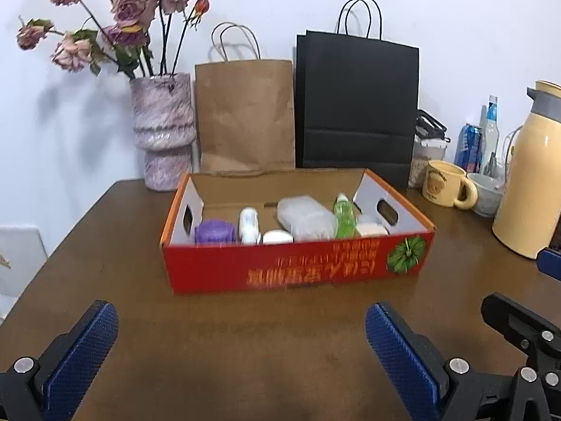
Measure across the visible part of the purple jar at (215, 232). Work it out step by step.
Real size ≈ 5.5 cm
Opposite edges: (194, 232), (236, 232)
Apparent size = 236 - 194 = 42 px
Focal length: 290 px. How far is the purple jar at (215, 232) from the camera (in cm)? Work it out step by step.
Distance = focal length · real size / apparent size = 290 · 5.5 / 42 = 38.0 cm
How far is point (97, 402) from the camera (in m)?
0.195
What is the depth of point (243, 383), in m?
0.223
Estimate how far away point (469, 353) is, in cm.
21.3
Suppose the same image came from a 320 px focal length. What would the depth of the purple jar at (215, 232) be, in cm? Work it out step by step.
Distance = focal length · real size / apparent size = 320 · 5.5 / 42 = 41.9 cm
